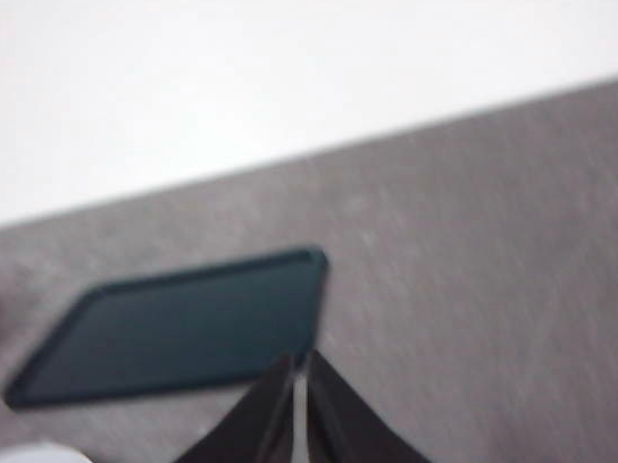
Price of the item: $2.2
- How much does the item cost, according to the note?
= The item costs $2.2.
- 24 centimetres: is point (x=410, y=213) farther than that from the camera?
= yes
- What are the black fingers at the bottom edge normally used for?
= Gripping and picking things up
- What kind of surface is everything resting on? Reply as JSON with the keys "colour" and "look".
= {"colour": "grey", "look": "flat and slightly mottled"}
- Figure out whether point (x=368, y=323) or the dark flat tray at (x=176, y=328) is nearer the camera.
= point (x=368, y=323)
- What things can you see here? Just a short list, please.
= A dark tray, part of a white rounded object, black gripper fingers
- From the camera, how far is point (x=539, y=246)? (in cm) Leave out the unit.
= 39.7
